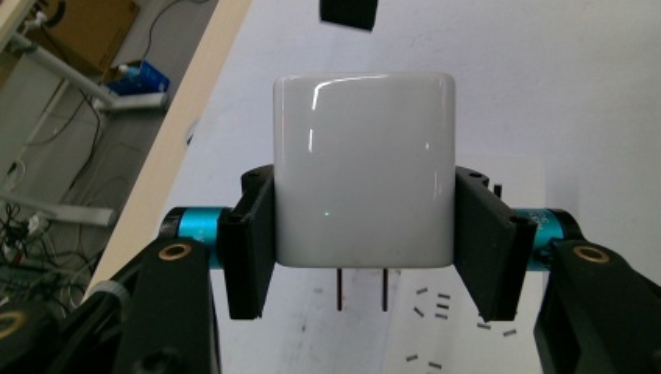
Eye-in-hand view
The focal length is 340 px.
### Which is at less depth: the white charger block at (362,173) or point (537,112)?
The white charger block at (362,173)

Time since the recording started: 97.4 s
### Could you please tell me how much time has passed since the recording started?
97.4 s

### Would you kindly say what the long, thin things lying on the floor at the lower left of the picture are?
Cables

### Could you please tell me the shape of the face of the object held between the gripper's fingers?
Square with rounded corners

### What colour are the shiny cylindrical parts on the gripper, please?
The shiny cylindrical parts are blue.

